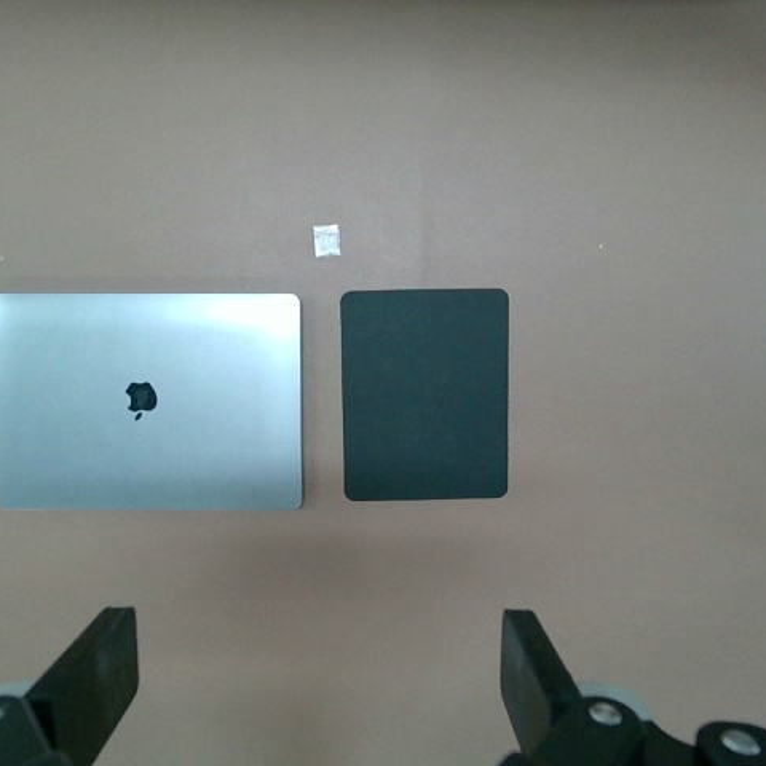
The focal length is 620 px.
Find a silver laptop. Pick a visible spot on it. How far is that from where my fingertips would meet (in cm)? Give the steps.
Where the fingertips would meet: at (320, 623), depth ≈ 16.4 cm
Silver laptop: at (133, 399), depth ≈ 59.5 cm
Ahead = object depth − fingertip depth = 59.5 − 16.4 = 43.1 cm
Right of the fingertips ≈ -20.8 cm
Down from the fingertips ≈ -5.3 cm
Total distance = √(ahead² + right² + down²) = √(43.1² + (-20.8)² + (-5.3)²) = 48.1 cm
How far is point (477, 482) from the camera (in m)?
0.617
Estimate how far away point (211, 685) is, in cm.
63.5
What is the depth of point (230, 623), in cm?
62.9
